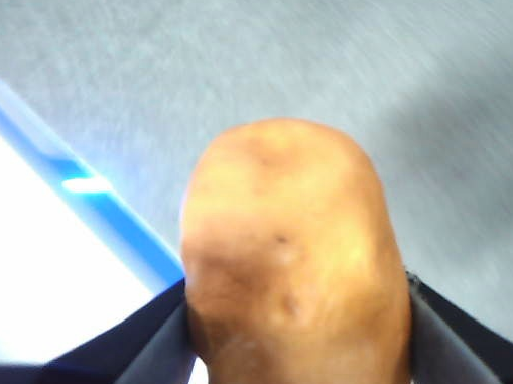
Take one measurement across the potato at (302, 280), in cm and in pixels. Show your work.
True size ≈ 5.2 cm
Edges: (185, 292), (403, 270)
Size in the image = √((403 − 185)² + (292 − 270)²) = 219 px
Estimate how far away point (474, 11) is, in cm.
22.6
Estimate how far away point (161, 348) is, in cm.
9.3
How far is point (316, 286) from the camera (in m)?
0.090
